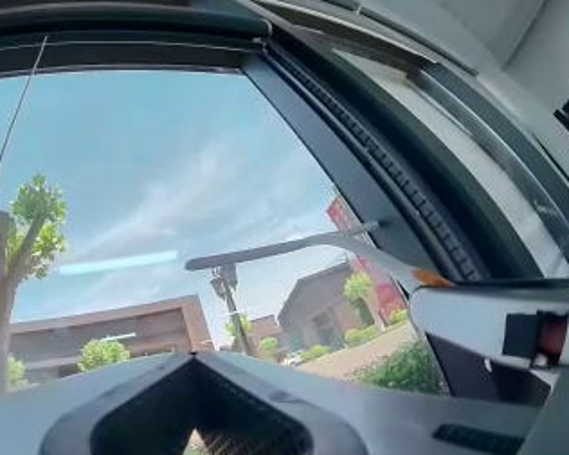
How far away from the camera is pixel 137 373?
7.5cm

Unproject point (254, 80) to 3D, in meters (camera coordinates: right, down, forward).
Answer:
(-0.045, -0.294, 0.504)

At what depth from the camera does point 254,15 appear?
1.677 ft

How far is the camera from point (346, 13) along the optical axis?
118.1cm

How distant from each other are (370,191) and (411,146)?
0.076 metres

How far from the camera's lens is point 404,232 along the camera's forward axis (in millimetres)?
327

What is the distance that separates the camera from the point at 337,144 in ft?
1.267

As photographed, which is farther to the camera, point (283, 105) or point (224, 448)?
point (283, 105)

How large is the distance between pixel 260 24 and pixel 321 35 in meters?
1.041

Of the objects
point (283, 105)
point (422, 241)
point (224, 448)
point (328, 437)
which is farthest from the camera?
point (283, 105)

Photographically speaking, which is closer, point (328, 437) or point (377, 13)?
point (328, 437)

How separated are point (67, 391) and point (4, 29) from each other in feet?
1.685

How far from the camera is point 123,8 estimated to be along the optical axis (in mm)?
313

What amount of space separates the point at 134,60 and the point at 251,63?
0.769ft

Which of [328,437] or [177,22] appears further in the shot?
[177,22]

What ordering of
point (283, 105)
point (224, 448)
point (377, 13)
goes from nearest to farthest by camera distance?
1. point (224, 448)
2. point (283, 105)
3. point (377, 13)

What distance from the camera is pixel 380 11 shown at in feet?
4.429

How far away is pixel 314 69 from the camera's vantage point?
0.430 metres

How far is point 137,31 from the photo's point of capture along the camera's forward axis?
13.21 inches

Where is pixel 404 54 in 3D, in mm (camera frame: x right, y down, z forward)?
(854, -1103, 1664)

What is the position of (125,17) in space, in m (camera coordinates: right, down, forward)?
(-0.230, -0.350, 0.317)

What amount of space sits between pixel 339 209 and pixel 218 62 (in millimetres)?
373

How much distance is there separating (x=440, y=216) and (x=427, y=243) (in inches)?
1.26
